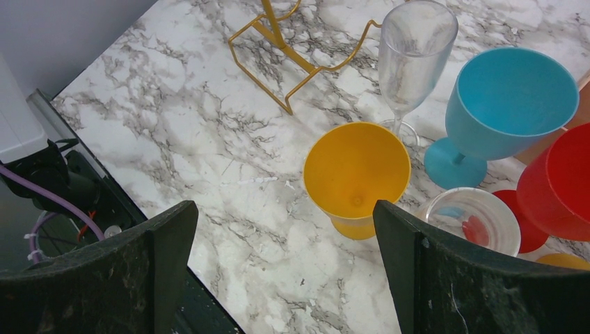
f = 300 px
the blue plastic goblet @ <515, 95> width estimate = 8.2 cm
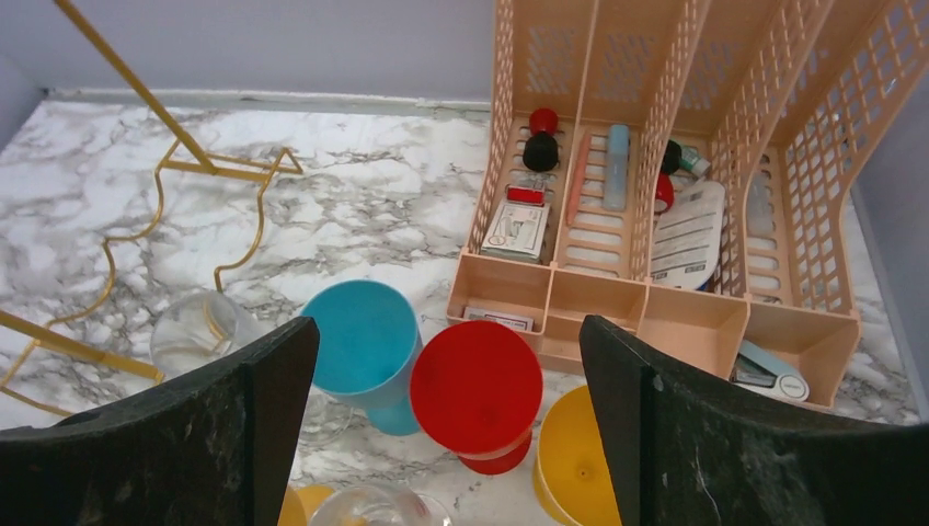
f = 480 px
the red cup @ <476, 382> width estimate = 8.5 cm
